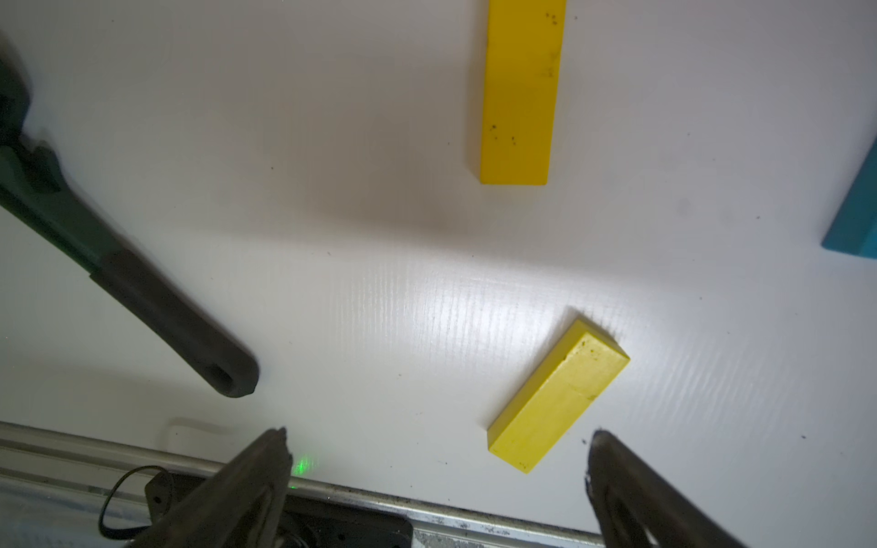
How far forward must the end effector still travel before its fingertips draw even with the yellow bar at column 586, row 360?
Approximately 5.9 cm.

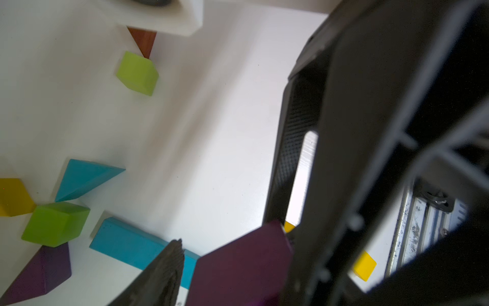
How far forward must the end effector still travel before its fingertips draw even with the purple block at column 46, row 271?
Approximately 3.3 cm.

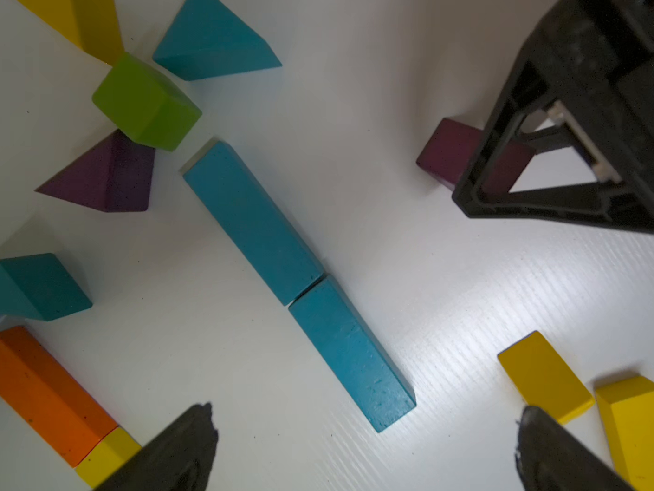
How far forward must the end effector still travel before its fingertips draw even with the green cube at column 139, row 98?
Approximately 10.6 cm.

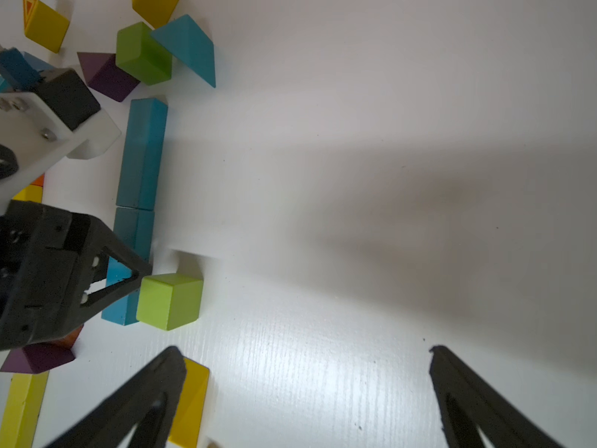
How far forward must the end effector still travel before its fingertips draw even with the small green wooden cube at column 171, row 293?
Approximately 7.0 cm.

